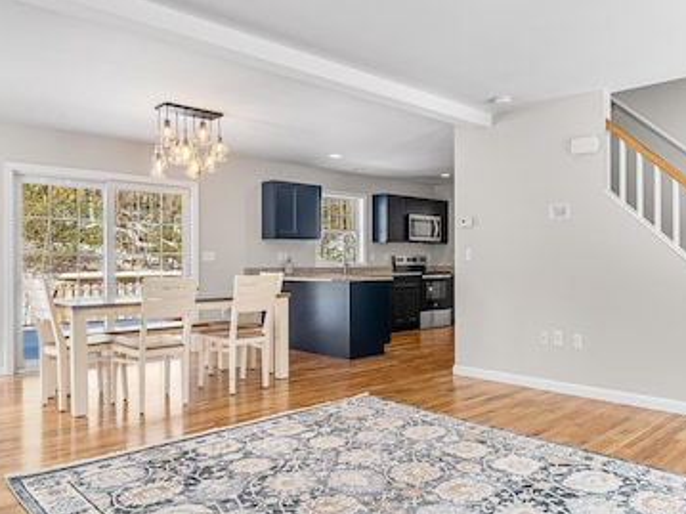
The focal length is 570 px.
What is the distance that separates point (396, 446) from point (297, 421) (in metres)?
0.84

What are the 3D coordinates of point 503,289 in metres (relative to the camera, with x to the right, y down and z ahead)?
(1.45, 0.29, 4.94)

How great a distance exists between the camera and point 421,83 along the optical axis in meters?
4.29

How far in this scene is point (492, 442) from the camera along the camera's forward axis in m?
3.23

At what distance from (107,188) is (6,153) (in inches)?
37.0

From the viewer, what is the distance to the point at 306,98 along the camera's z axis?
4747 mm

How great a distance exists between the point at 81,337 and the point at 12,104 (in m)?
2.23

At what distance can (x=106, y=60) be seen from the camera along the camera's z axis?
3.95 metres

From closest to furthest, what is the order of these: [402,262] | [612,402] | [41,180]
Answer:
[612,402] → [41,180] → [402,262]

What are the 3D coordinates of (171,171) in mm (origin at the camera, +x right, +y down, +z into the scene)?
(-1904, -983, 6845)

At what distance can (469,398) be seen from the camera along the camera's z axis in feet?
14.2

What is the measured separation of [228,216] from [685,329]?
5.36m

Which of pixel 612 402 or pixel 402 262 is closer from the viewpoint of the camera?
pixel 612 402

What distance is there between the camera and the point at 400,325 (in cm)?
835

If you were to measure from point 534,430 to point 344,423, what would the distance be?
1.21 meters

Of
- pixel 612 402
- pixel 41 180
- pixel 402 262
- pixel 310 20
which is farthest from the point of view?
pixel 402 262

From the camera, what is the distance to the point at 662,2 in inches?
108

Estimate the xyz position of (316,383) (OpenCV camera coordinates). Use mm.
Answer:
(-202, 1105, 5082)

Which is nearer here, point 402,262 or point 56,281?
point 56,281

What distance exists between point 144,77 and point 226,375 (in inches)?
110

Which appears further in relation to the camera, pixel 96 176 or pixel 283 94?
pixel 96 176

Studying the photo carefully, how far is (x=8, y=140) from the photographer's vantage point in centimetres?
598

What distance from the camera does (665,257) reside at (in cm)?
385
